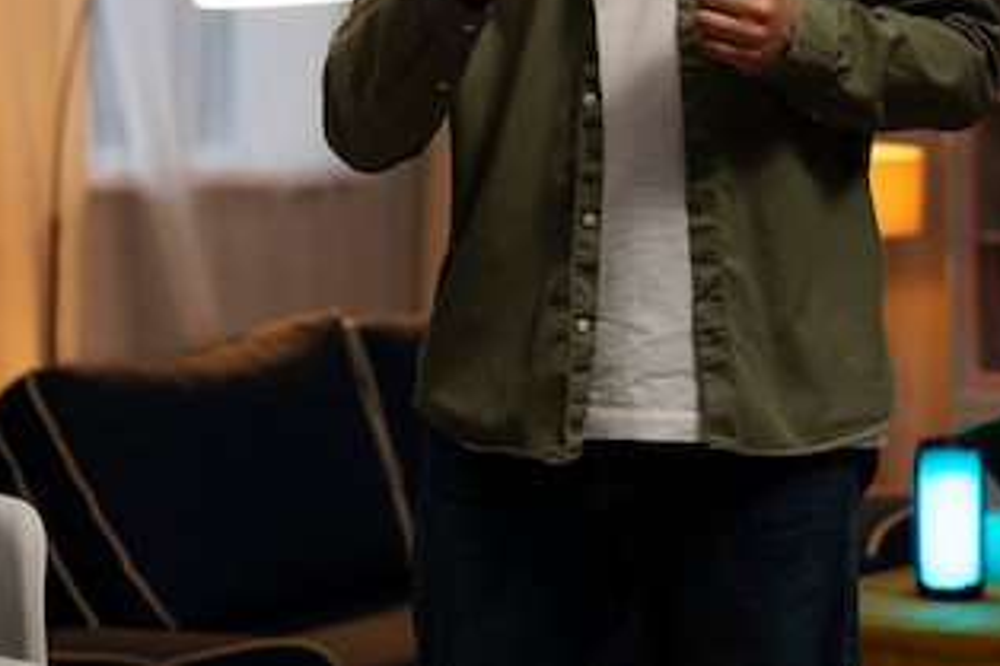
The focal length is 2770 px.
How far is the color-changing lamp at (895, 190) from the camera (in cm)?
639.8
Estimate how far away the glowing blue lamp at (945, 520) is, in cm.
401.6
